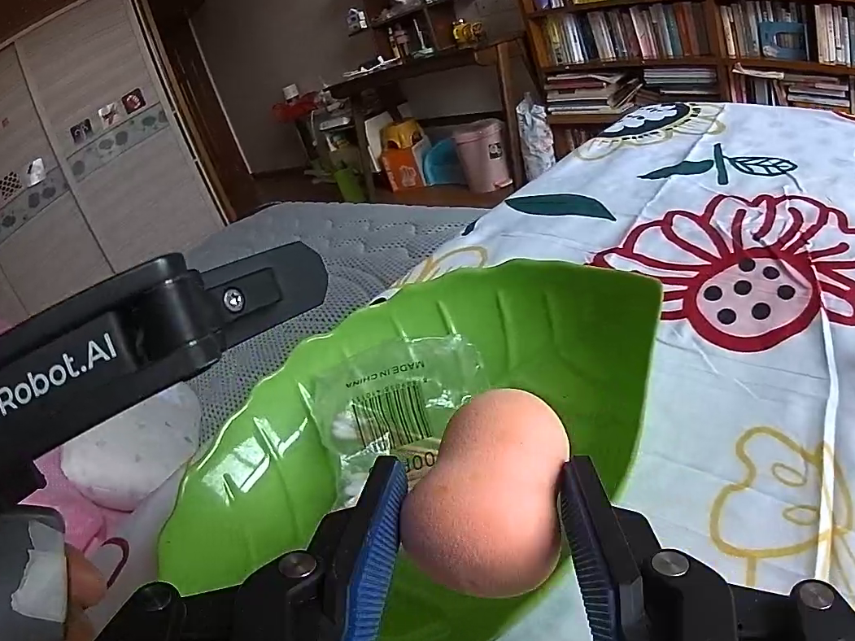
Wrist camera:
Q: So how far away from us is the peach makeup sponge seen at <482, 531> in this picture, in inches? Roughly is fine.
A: 4
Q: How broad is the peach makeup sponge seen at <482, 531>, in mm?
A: 31
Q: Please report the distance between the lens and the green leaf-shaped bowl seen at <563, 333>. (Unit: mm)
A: 239
